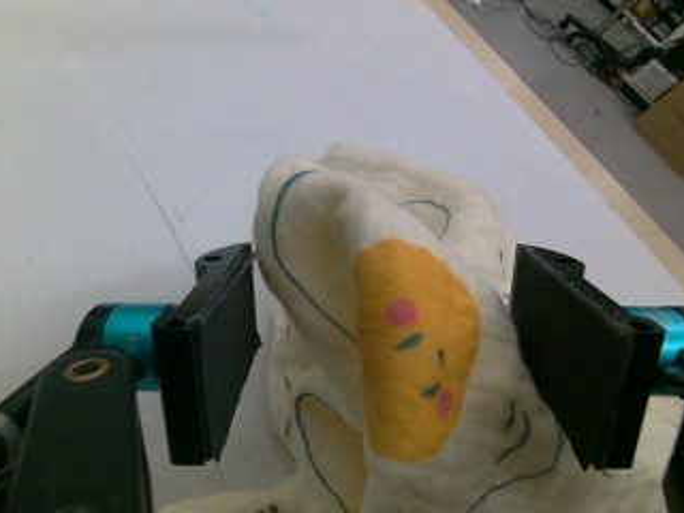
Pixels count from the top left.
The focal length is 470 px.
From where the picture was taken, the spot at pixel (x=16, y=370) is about 12.8 centimetres away.
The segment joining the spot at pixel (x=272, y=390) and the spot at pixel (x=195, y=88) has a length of 15.3 centimetres.
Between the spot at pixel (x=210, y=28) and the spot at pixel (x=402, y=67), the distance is 14.3 centimetres.
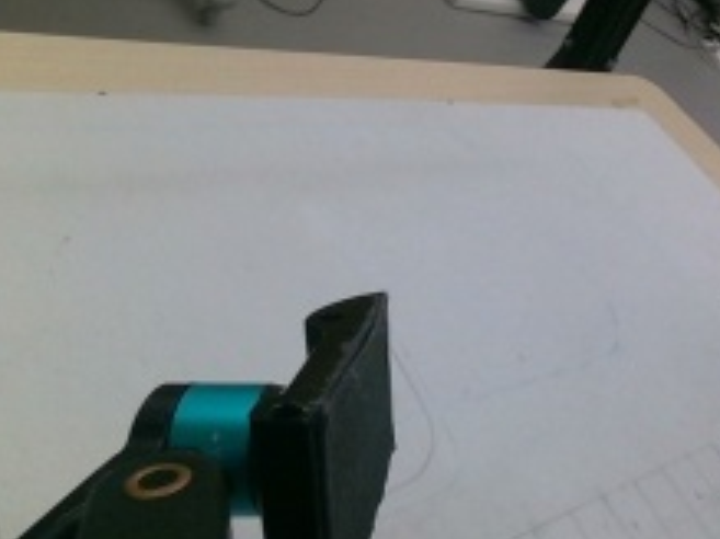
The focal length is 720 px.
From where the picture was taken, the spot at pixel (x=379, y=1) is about 200.9 centimetres away.
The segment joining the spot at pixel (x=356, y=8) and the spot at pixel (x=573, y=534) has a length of 184.8 centimetres.
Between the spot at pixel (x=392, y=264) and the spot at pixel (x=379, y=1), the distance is 182.3 centimetres.
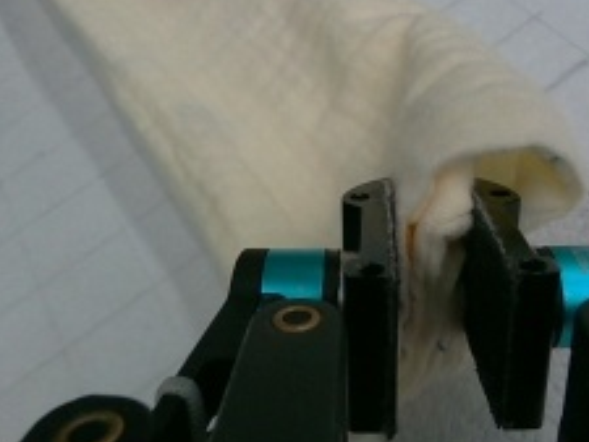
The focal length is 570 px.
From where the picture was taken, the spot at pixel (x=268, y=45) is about 15.4 centimetres away.
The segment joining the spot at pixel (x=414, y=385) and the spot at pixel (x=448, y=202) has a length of 3.2 centimetres.
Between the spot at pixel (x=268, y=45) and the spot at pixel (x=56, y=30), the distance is 8.4 centimetres.
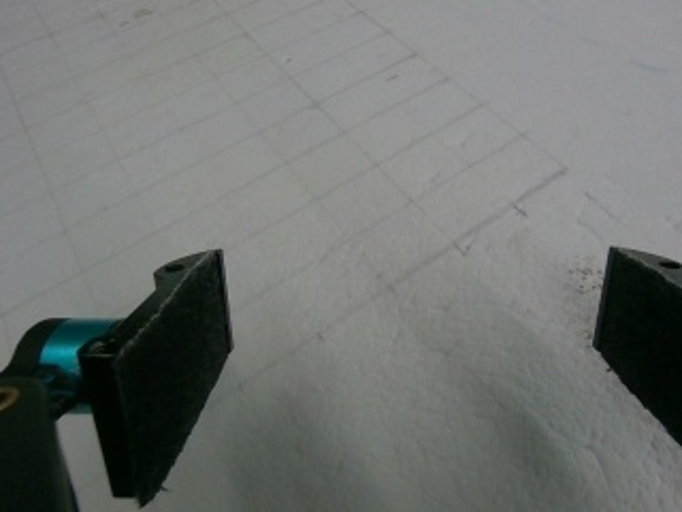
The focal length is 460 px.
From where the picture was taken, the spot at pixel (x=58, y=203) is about 16.1 centimetres away.
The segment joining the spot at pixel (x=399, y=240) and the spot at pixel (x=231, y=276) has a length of 5.1 centimetres.
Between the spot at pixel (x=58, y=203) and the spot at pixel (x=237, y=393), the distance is 9.7 centimetres.
